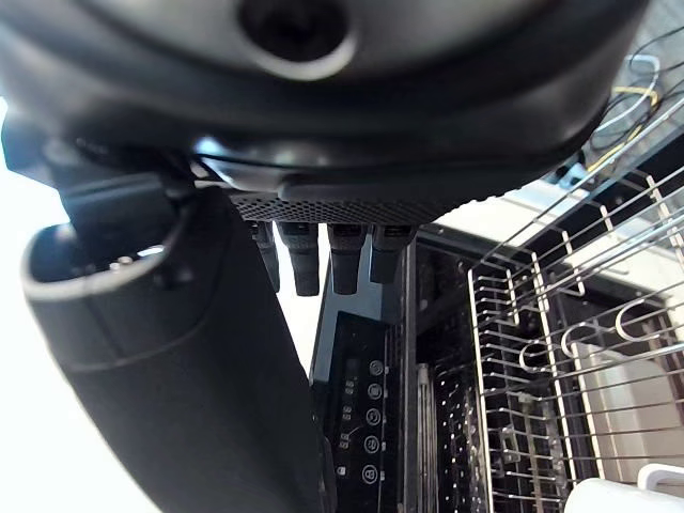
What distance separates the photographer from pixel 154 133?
50mm

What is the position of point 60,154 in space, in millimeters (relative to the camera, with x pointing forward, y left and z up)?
(50, 44, 18)

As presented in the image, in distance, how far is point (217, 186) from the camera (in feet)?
0.200

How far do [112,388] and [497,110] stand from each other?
74mm

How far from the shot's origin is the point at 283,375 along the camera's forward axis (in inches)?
2.86

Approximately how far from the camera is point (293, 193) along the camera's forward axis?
0.064m

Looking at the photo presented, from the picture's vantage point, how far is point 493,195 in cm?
6.7

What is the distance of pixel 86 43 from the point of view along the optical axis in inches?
1.56

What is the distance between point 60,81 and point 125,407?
1.91 inches

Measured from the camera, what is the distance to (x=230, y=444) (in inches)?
2.43

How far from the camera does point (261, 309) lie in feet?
0.218

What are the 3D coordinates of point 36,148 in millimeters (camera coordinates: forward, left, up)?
(49, 47, 19)

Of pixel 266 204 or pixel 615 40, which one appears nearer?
pixel 615 40

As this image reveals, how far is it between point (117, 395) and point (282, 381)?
0.102 ft

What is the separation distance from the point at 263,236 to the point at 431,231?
1.337 ft

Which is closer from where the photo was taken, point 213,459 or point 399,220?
point 213,459

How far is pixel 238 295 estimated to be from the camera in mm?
60

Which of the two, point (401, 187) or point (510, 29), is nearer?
point (510, 29)

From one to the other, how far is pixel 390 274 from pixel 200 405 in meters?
0.116

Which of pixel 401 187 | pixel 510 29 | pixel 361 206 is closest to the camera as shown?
pixel 510 29

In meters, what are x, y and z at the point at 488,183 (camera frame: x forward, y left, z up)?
(0.064, -0.029, 0.017)

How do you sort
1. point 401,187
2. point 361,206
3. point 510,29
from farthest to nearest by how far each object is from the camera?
point 361,206 > point 401,187 > point 510,29
